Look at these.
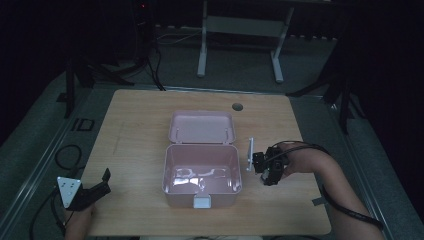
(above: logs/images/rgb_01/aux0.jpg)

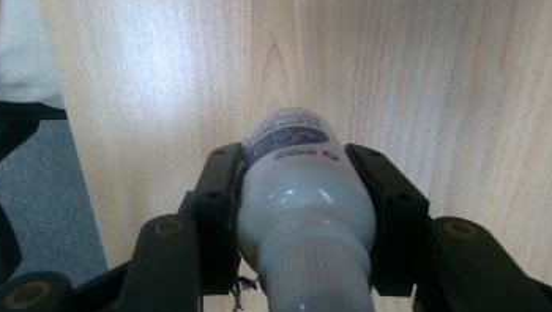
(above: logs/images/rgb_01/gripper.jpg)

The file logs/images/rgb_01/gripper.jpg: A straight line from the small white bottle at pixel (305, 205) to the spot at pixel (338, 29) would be 0.140 meters long.
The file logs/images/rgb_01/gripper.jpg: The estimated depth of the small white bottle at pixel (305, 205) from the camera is 0.073 meters.
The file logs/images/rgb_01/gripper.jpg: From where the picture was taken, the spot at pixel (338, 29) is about 0.185 meters away.
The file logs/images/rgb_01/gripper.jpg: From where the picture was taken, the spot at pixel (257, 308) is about 0.262 meters away.
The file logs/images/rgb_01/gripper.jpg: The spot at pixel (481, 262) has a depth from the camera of 0.063 meters.
